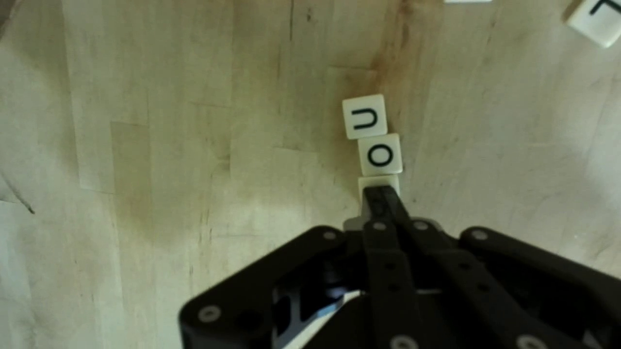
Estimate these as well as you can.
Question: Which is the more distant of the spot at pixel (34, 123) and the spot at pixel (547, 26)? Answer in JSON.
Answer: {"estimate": "spot at pixel (34, 123)"}

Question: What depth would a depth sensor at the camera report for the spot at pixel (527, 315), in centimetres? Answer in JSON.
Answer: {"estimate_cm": 7.7}

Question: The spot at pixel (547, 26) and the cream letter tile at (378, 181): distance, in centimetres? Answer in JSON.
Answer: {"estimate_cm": 9.2}

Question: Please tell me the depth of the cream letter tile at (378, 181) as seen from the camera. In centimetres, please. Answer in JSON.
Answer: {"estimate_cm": 16.6}

